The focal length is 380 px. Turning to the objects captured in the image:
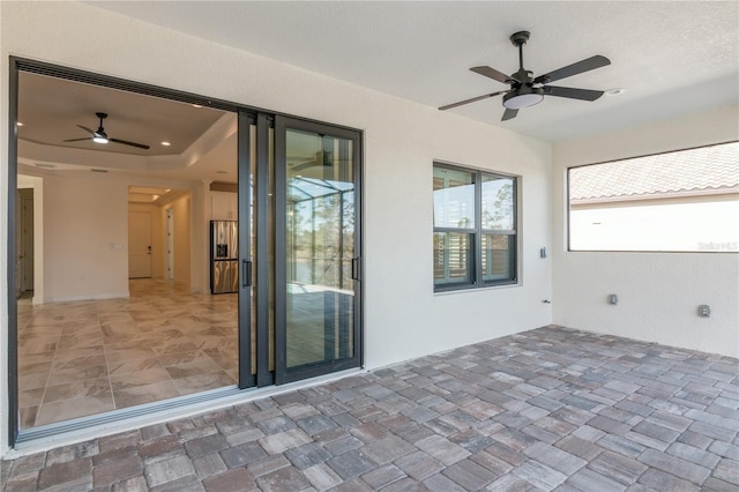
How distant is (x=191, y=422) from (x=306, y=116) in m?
2.57

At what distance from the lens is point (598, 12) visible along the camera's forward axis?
2543mm

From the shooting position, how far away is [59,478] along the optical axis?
201cm

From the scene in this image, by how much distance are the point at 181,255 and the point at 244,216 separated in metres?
8.67

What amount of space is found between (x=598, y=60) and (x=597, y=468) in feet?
8.19

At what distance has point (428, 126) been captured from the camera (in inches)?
169

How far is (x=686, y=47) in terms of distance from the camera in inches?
118

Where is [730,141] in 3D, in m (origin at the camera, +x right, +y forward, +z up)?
(4.06, 4.31, 1.18)

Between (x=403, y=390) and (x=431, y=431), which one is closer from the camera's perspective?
(x=431, y=431)

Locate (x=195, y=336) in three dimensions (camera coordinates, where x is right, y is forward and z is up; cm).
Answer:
(-229, 504, -119)

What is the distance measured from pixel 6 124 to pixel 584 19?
3696 mm

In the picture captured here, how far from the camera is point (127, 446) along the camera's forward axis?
2.34 m

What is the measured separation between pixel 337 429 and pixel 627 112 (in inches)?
184

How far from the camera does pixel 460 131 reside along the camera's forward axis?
181 inches

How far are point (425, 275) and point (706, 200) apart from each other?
3.53 metres

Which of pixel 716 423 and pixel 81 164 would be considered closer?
pixel 716 423

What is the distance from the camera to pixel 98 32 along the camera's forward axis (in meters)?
2.48

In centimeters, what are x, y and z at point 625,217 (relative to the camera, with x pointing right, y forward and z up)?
(348, 520, 38)

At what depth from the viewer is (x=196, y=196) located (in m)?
9.33

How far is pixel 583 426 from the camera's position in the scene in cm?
262

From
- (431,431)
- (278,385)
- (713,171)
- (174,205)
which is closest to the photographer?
(431,431)

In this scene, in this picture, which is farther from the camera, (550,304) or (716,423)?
(550,304)

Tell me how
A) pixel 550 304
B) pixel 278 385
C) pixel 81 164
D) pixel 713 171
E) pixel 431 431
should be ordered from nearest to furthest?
pixel 431 431 < pixel 278 385 < pixel 713 171 < pixel 550 304 < pixel 81 164
